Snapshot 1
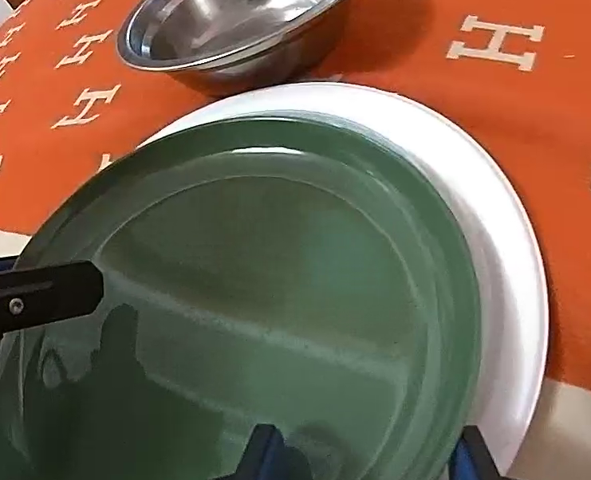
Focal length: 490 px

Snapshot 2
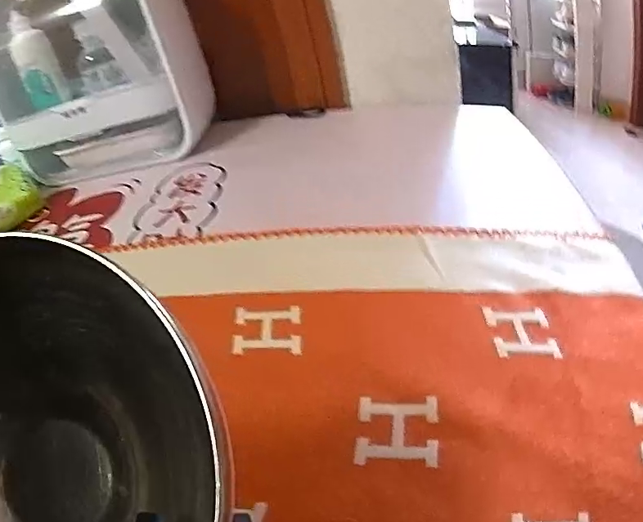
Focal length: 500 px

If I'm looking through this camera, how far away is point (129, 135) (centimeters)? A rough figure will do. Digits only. 57
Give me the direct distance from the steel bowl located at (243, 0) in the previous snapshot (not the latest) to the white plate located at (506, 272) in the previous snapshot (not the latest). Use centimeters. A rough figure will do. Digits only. 26
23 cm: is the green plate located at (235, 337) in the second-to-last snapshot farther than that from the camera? nope
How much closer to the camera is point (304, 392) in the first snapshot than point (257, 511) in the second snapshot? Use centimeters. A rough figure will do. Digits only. 8
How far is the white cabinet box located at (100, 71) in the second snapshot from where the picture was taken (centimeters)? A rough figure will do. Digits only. 54
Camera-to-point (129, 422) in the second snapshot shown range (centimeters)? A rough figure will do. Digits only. 14
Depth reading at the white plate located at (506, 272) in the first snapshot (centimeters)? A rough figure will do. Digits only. 15
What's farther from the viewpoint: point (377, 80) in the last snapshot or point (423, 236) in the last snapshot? point (377, 80) in the last snapshot
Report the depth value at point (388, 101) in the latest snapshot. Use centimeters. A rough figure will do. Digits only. 68
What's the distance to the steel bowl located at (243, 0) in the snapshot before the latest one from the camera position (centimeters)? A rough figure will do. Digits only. 31
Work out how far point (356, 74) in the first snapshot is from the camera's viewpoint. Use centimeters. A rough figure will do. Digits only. 25
